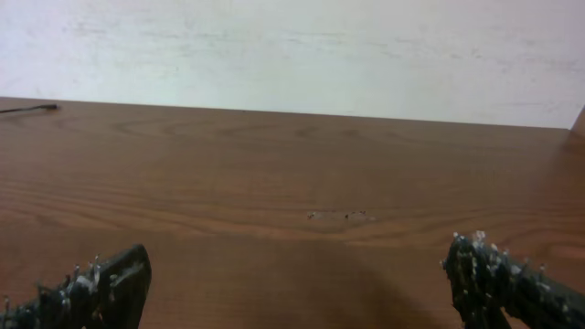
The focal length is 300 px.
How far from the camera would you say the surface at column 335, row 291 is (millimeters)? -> 272mm.
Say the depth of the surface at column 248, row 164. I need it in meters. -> Maybe 0.444m.
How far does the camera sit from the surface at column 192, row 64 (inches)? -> That's 21.9in.
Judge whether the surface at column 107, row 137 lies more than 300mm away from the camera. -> yes
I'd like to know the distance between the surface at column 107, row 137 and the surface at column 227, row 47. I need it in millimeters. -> Roughly 257mm.
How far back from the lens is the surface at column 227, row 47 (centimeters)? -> About 53.6cm.
